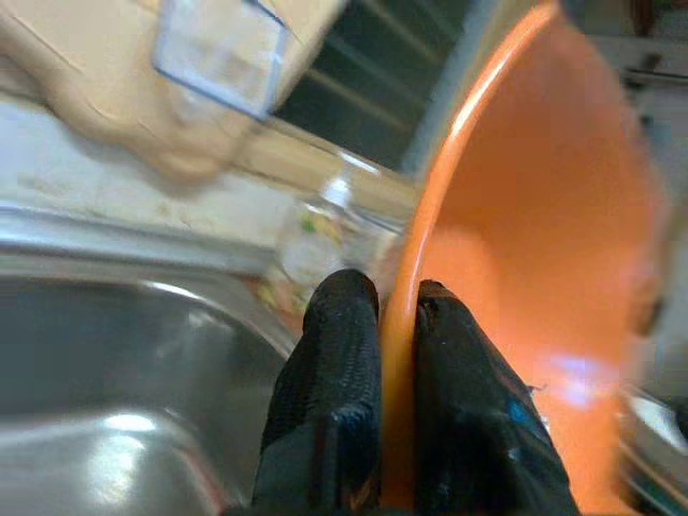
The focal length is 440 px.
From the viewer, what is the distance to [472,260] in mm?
153

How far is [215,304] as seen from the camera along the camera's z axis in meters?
0.41

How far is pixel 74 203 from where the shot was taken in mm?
397

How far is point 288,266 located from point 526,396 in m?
0.40

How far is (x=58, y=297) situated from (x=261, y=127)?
0.29 meters

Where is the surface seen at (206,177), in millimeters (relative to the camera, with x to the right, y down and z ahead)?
(-151, -88, 458)

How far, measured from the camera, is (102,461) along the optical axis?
14.78 inches

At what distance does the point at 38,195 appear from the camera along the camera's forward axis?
0.37 meters

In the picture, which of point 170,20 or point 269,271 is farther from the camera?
point 269,271

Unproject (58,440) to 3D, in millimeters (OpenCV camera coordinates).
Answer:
(-248, 153, 367)

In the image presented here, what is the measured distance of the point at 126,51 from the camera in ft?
1.18

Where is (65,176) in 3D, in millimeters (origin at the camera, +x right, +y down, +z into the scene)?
(-253, -75, 382)

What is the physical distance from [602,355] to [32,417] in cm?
41.9

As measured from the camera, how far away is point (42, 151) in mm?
362

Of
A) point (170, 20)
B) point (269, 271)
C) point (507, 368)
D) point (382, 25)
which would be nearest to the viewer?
point (507, 368)

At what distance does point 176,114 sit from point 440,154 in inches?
15.23

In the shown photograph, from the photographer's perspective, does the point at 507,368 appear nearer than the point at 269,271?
Yes

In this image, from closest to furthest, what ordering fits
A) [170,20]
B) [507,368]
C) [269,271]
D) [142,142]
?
[507,368] < [170,20] < [142,142] < [269,271]

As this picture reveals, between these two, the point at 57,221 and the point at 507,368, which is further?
the point at 57,221

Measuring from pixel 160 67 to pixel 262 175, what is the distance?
0.20 metres

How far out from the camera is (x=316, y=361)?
6.4cm

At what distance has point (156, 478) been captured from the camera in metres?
0.39

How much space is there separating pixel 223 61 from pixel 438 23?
0.47 meters
